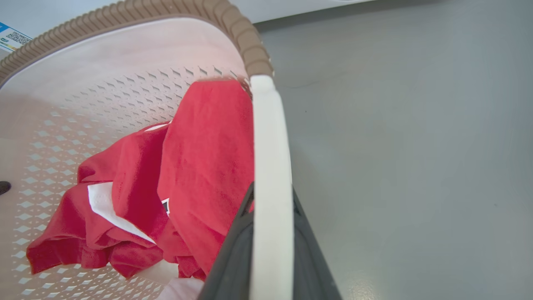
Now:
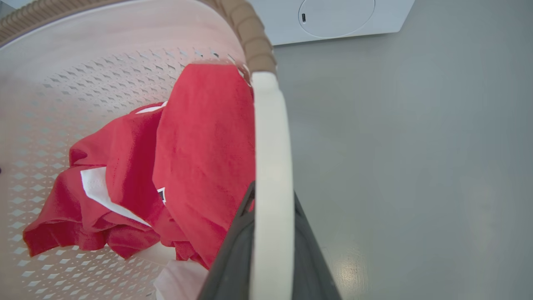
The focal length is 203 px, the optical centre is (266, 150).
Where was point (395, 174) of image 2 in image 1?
[468, 230]
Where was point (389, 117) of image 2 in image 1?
[453, 141]
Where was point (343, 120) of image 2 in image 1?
[380, 145]
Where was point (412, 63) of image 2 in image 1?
[480, 60]
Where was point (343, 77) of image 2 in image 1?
[378, 83]
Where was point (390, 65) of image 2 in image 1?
[447, 63]
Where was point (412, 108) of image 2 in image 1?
[488, 127]
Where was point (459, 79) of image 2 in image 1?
out of view
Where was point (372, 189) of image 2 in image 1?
[431, 253]
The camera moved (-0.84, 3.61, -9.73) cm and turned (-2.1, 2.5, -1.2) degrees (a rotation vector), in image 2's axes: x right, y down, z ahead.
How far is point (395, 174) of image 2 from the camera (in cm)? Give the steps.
In image 1: (468, 230)
Lens distortion: too large to triangulate
Depth by eye ≈ 28.3 cm
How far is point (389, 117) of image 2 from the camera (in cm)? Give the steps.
In image 1: (453, 141)
Lens distortion: too large to triangulate
Depth by eye ≈ 29.5 cm
